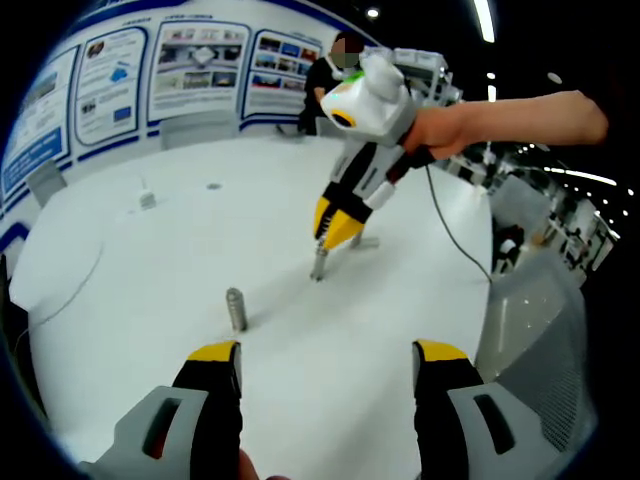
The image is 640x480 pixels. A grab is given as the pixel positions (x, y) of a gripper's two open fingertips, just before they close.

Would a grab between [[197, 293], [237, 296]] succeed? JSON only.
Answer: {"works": false, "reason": "slips"}

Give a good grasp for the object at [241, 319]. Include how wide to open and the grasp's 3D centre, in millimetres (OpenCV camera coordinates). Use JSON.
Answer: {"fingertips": [[218, 316], [256, 309]], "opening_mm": 39, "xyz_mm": [-81, 65, 183]}

